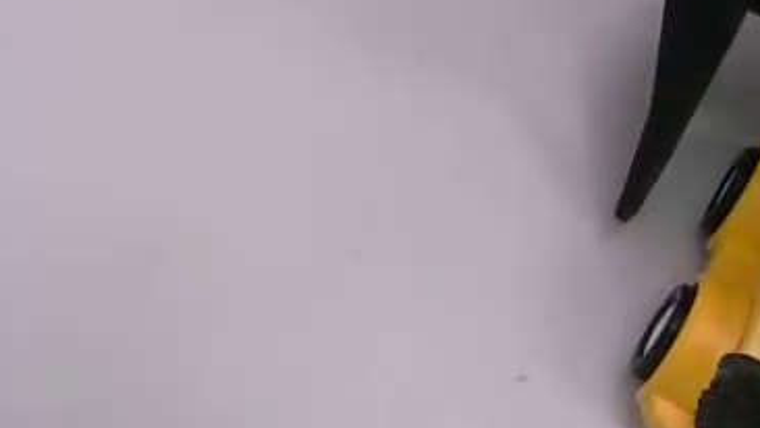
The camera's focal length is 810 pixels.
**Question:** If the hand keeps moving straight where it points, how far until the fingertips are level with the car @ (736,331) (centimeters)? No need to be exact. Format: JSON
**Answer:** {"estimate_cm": 7}

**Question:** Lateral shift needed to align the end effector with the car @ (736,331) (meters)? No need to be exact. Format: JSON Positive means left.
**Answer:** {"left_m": -0.10}

